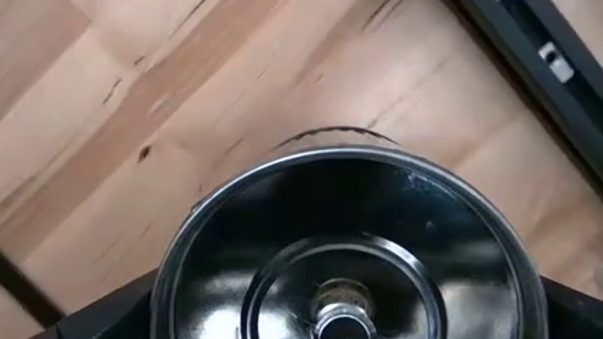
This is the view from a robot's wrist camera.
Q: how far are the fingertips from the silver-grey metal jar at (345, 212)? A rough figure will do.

3 centimeters

